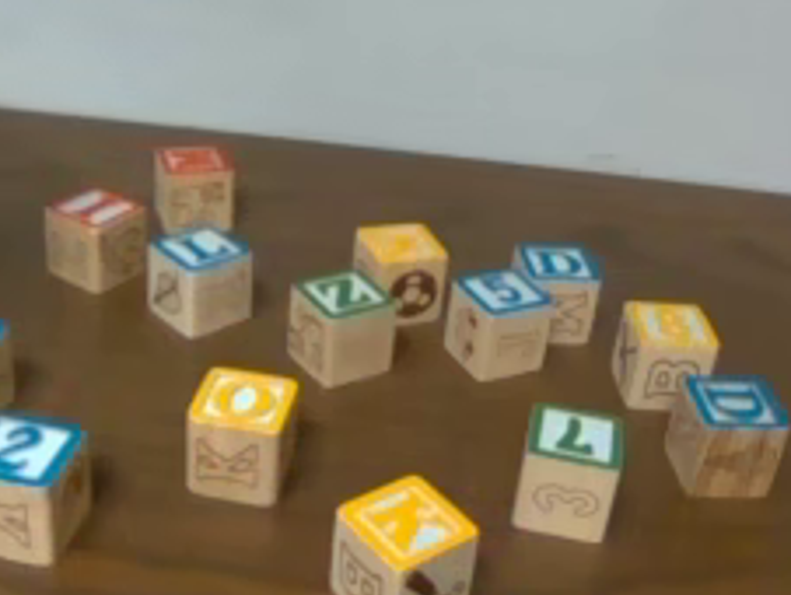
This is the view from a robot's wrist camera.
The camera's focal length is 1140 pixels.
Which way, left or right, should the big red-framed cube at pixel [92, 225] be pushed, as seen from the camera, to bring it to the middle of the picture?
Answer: right
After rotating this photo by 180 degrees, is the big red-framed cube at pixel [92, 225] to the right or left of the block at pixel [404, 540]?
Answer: right
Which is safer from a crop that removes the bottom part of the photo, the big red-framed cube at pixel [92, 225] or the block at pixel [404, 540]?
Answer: the big red-framed cube
